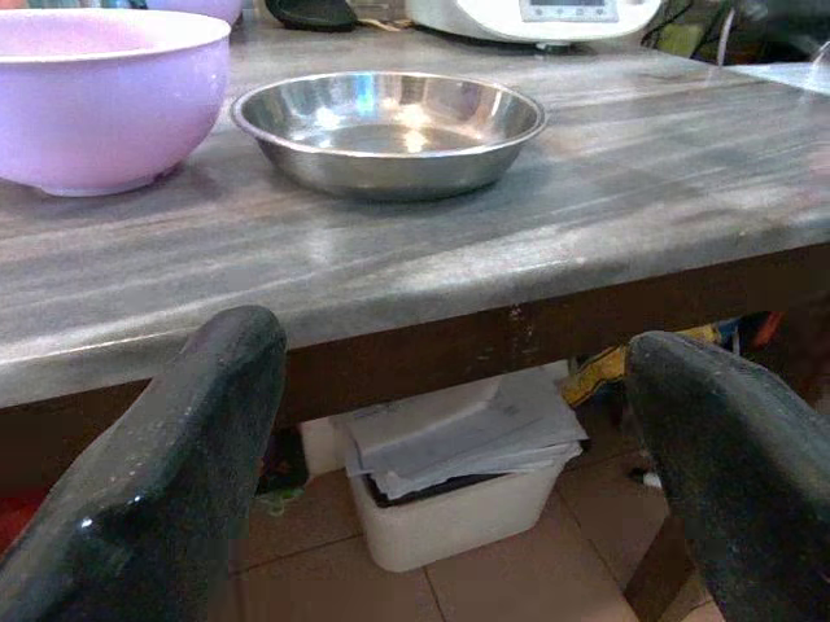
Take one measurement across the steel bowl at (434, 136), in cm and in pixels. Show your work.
True size ≈ 13.1 cm
Edges: (249, 136), (538, 136)
Size in pixels = 538 − 249 = 289 px
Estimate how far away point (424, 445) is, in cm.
70.4
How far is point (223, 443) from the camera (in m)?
0.070
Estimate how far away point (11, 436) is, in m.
0.160
